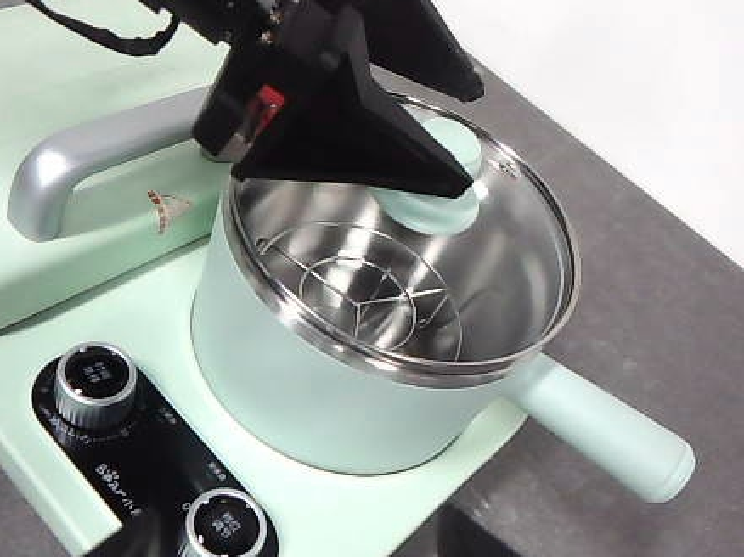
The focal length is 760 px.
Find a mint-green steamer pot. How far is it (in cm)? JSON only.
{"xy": [372, 362], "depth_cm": 28.5}
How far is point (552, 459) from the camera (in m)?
0.465
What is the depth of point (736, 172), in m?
0.621
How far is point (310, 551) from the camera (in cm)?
32.5
